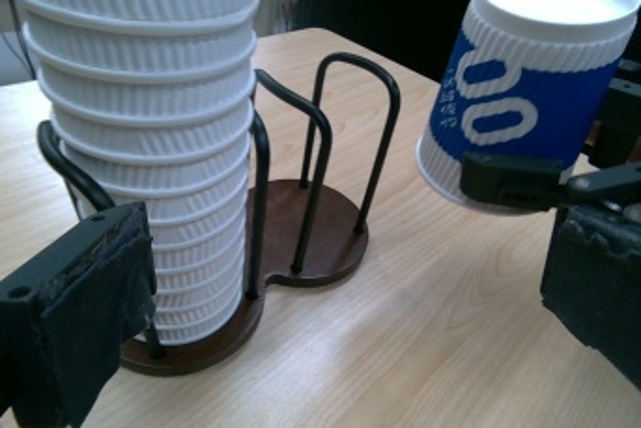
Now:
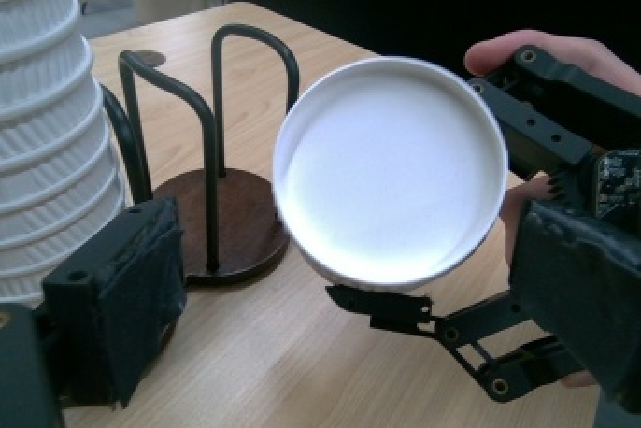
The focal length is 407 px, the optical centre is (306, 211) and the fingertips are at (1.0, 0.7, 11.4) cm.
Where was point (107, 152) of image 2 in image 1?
[246, 156]
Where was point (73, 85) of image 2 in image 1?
[240, 101]
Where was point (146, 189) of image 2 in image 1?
[266, 191]
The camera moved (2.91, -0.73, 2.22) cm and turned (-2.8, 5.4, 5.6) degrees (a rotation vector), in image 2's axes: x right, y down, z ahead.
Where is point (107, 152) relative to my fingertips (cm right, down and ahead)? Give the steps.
In image 1: (246, 156)
Lens distortion: small
With the camera's turn undone = (246, 156) rotated by (2.8, -5.4, -5.6) degrees = (199, 143)
Parallax in x = 199 - 107 = 92 px
Pixels from centre = 199 - 306 = -107 px
Depth = (focal length * move right - pixels from centre * move ahead) / parallax = (407 * 2.91 - (-107) * 2.22) / 92 = (1184.37 - (-237.54)) / 92 = 1421.91 / 92 = 15.5 cm
Right of the camera = (x - centre x) * depth / focal length = (107 - 306) * 15.5 / 407 = -7.6 cm
Down from the camera = (y - centre y) * depth / focal length = (152 - 211) * 15.5 / 407 = -2.2 cm
From the fingertips = (right, down, depth) - fingertips = (-7.6, -2.2, 15.5) - (1.0, 0.7, 11.4) = (-8.6, -2.9, 4.1) cm
Would the fingertips close on that exact spot? no
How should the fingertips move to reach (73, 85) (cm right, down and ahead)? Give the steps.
In image 1: (240, 101)
Lens distortion: small
With the camera's turn undone = (240, 101) rotated by (2.8, -5.4, -5.6) degrees = (187, 86)
Parallax in x = 187 - 73 = 114 px
Pixels from centre = 187 - 306 = -119 px
Depth = (focal length * move right - pixels from centre * move ahead) / parallax = (407 * 2.91 - (-119) * 2.22) / 114 = (1184.37 - (-264.18)) / 114 = 1448.55 / 114 = 12.7 cm
Right of the camera = (x - centre x) * depth / focal length = (73 - 306) * 12.7 / 407 = -7.3 cm
Down from the camera = (y - centre y) * depth / focal length = (85 - 211) * 12.7 / 407 = -3.9 cm
From the fingertips = (right, down, depth) - fingertips = (-7.3, -3.9, 12.7) - (1.0, 0.7, 11.4) = (-8.3, -4.6, 1.3) cm
Would the fingertips close on that exact spot? no
